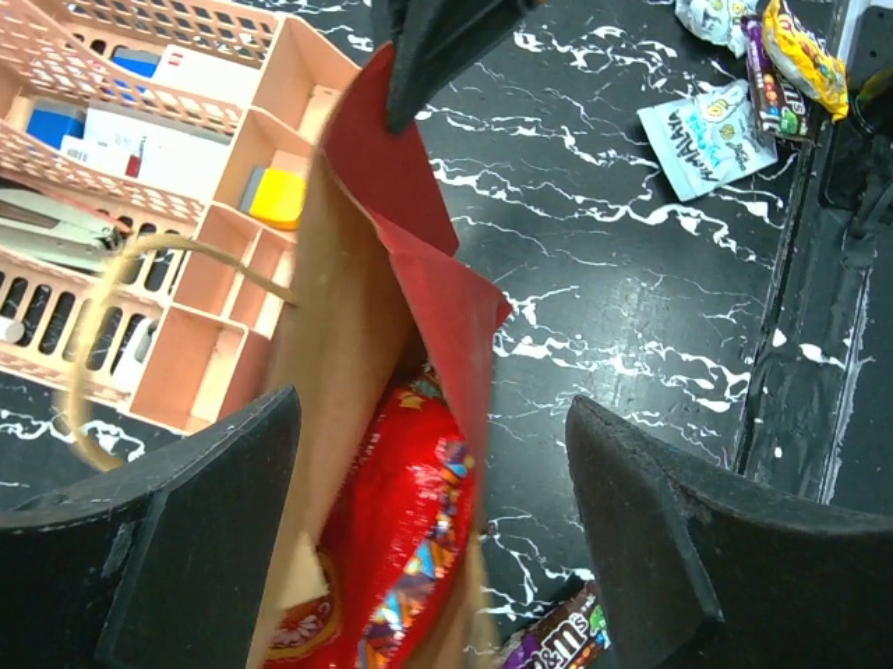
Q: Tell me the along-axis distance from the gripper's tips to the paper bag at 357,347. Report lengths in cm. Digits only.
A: 8.2
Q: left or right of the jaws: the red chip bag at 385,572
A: left
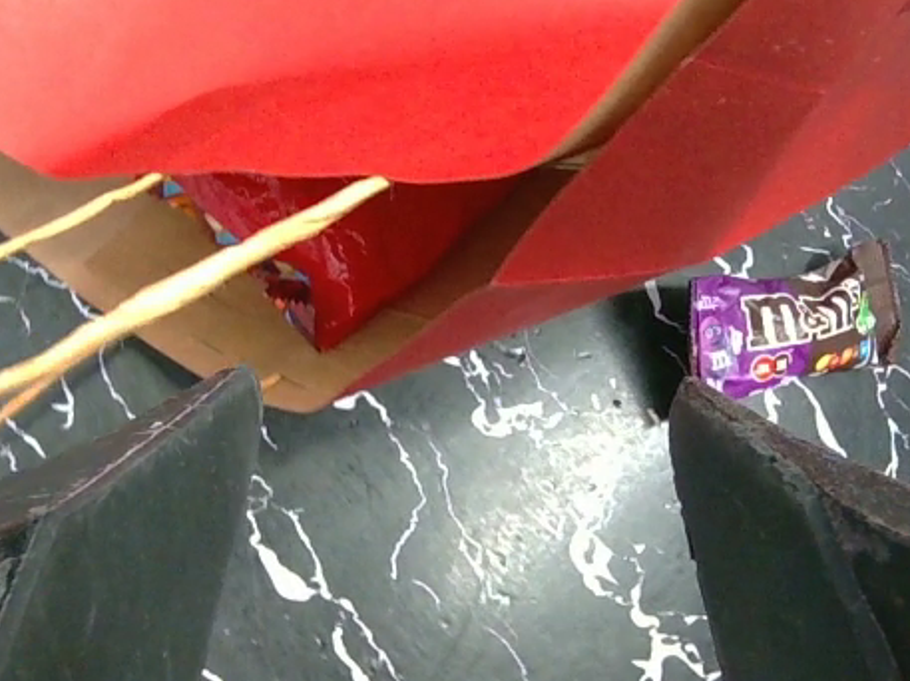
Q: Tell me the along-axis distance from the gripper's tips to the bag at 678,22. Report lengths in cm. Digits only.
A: 2.6
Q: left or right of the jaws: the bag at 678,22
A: right
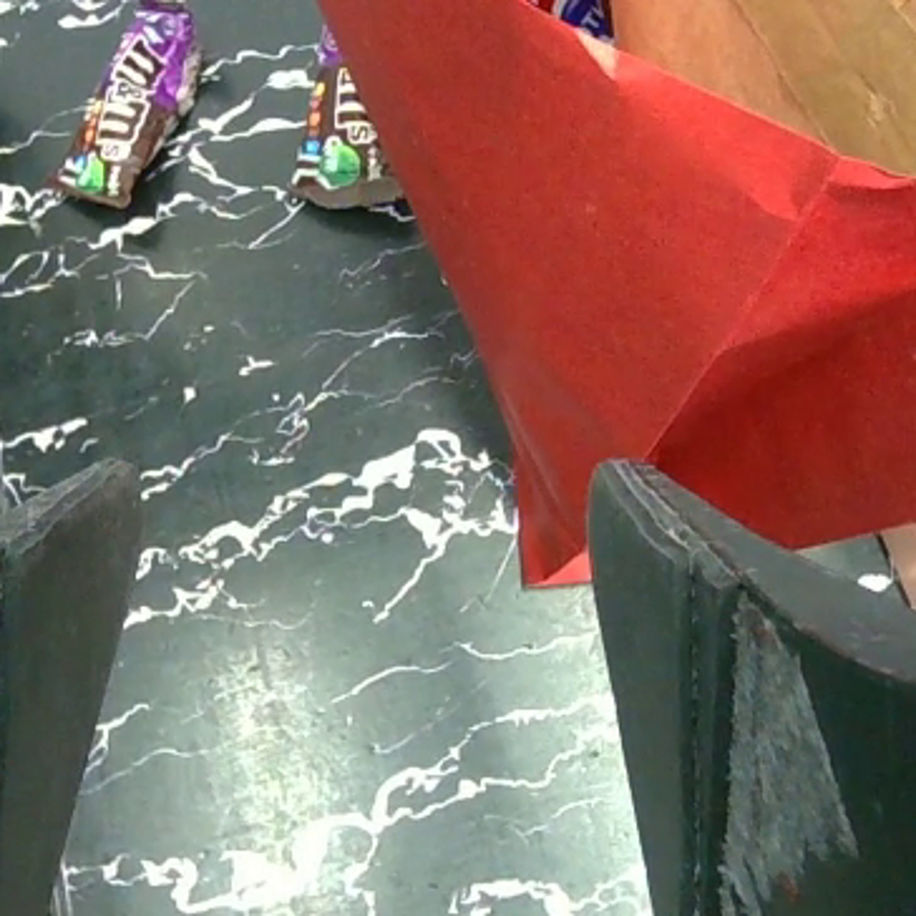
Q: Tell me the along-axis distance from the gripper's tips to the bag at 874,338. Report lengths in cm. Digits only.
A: 9.0
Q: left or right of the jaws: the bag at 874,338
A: right
